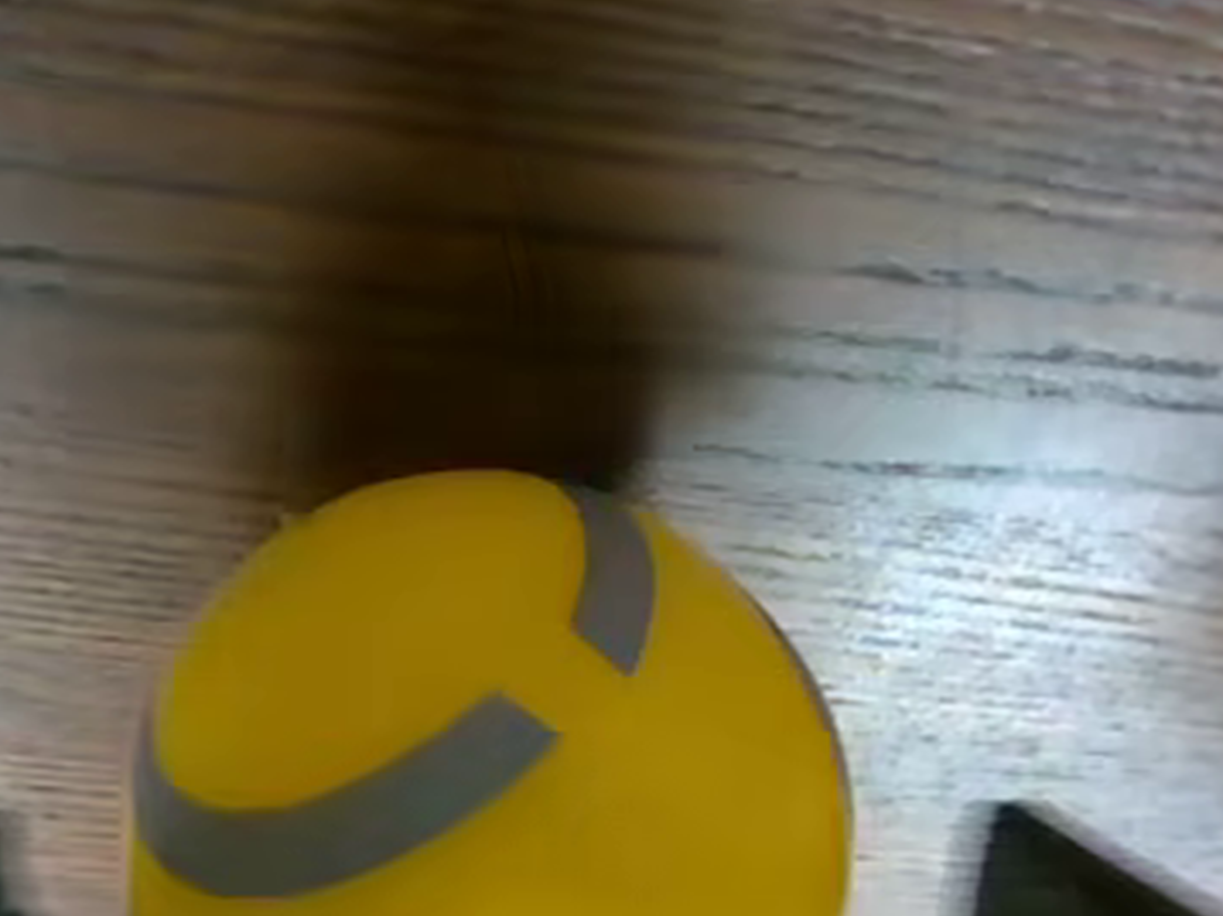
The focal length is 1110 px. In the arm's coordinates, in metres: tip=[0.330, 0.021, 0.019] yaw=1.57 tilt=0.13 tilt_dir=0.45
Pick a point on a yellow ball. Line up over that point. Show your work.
Yellow ball: at (490, 845)
Spot straight below the gripper: (484, 622)
Offset right in the image ≈ -0.001 m
Offset up in the image ≈ 0.025 m (as if seen from straight overhead; perspective puts the point's pixel below the landing spot)
Image right, in the arm's axes = (cos(yaw), sin(yaw)) = (cos(1.57), sin(1.57)) = (0.001, 1.000)
Image up, in the arm's axes = (-sin(yaw), cos(yaw)) = (-1.000, 0.001)
Move = offset right × image right + offset up × image up = -0.001 × (0.001, 1.000) + 0.025 × (-1.000, 0.001) = (-0.025, -0.001) m
Goal = tip + move = (0.330, 0.021) + (-0.025, -0.001) = (0.305, 0.020) m
Length of the move = √((-0.025)² + (-0.001)²) = 0.025 m
Lined up before the move (within 0.02 m)? 0.025 ≥ 0.02, so no
